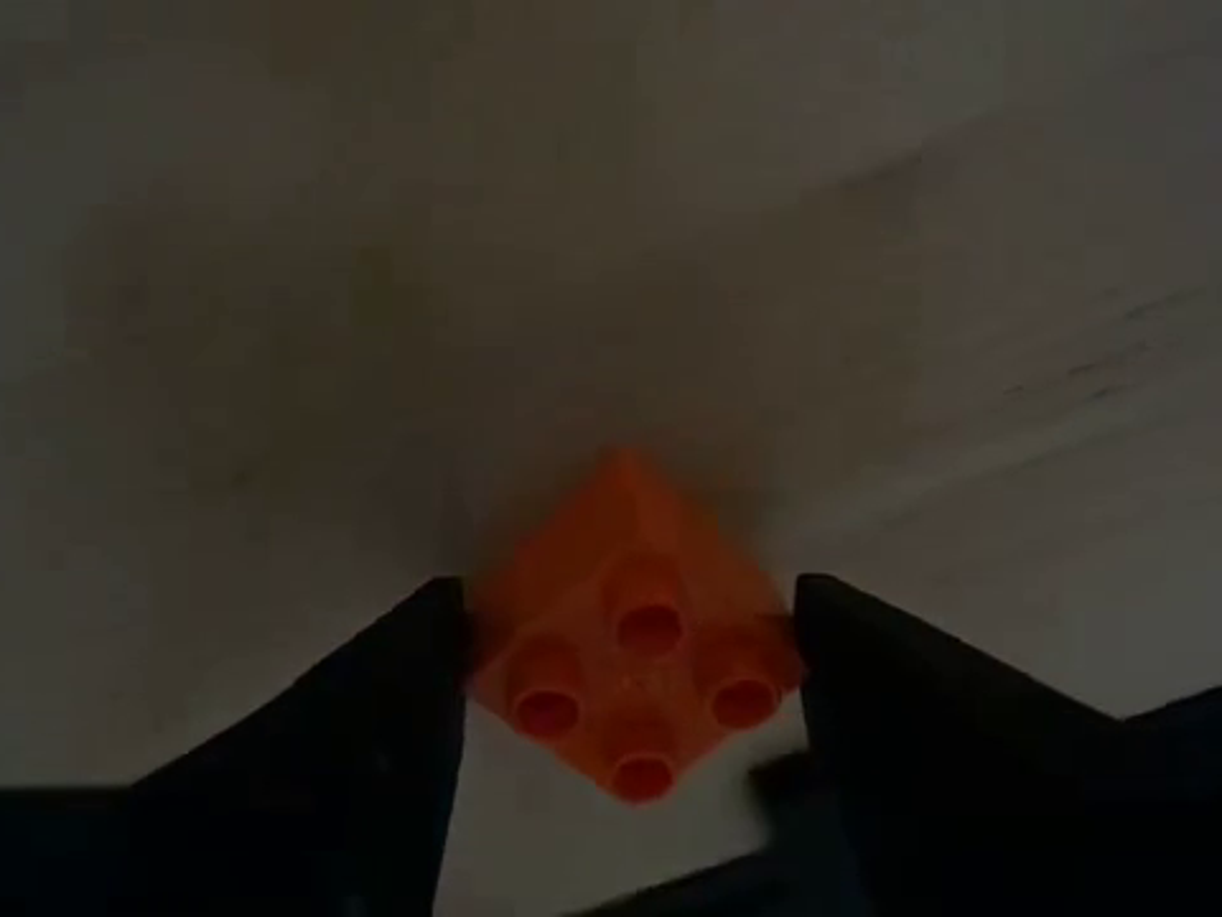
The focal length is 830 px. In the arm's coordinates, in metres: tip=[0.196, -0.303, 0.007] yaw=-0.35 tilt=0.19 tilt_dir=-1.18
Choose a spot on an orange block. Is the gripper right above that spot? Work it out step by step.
Orange block: at (630, 648)
Spot straight below the gripper: (637, 610)
Error right in the image ≈ -0.004 m
Error up in the image ≈ 0.006 m, ignoring height (the point only appears below the landing spot because of the viewpoint)
Image right, in the arm's axes = (cos(yaw), sin(yaw)) = (cos(-0.35), sin(-0.35)) = (0.939, -0.343)
Image up, in the arm's axes = (-sin(yaw), cos(yaw)) = (0.343, 0.939)
Move = error right * image right + error up * image up = -0.004 * (0.939, -0.343) + 0.006 * (0.343, 0.939) = (-0.002, 0.007) m
New position = tip + move = (0.196, -0.303) + (-0.002, 0.007) = (0.194, -0.296) m
Distance to move = sqrt((-0.002)^2 + 0.007^2) = 0.007 m
Lined up (within 0.02 m)? 0.007 < 0.02, so yes
